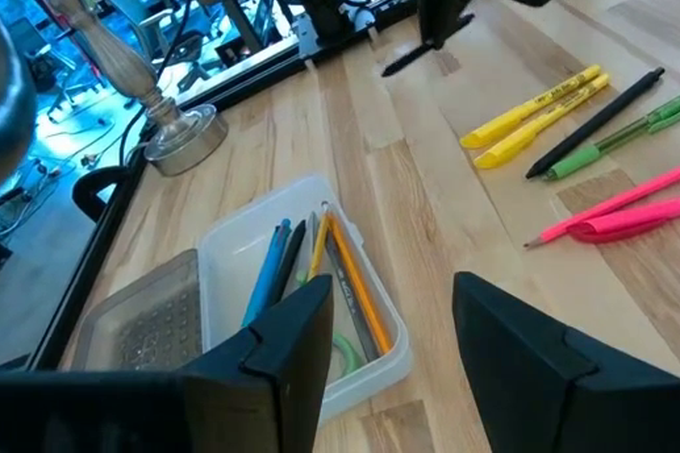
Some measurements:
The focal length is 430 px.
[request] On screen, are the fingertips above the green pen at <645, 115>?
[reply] no
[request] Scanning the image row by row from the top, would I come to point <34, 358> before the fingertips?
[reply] no
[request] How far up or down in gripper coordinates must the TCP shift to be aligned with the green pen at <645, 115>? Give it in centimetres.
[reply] 2.1 cm up
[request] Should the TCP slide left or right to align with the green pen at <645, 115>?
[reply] right
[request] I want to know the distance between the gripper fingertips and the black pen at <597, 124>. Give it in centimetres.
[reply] ~29.8 cm
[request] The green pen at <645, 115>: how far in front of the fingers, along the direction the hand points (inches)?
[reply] ~9.2 in
